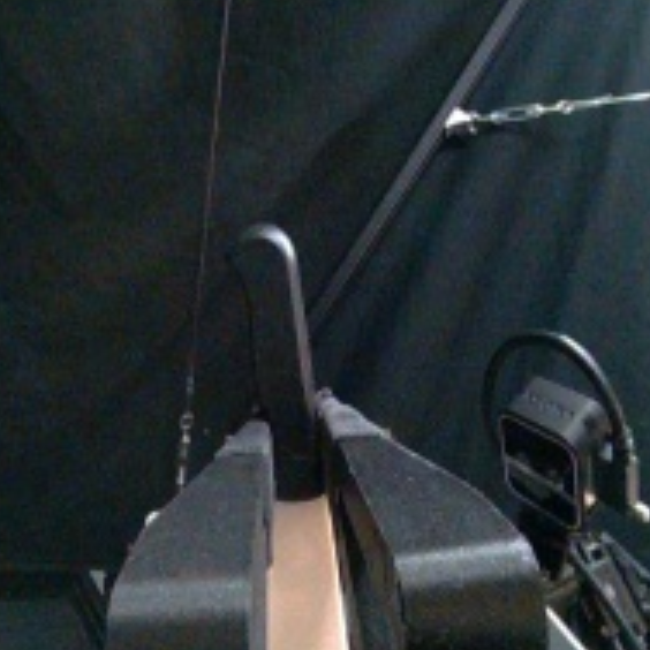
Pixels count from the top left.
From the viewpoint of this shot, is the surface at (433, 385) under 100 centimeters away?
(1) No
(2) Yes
(2)
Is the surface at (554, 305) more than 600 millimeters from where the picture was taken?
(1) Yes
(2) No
(1)
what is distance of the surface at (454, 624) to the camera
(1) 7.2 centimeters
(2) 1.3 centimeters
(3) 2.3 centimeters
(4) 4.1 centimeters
(1)
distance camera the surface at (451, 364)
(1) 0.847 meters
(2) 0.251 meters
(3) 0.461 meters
(1)
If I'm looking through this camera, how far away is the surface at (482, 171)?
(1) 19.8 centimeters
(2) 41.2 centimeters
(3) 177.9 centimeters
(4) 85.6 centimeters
(4)
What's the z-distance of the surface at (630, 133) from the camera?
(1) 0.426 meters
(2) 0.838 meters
(2)
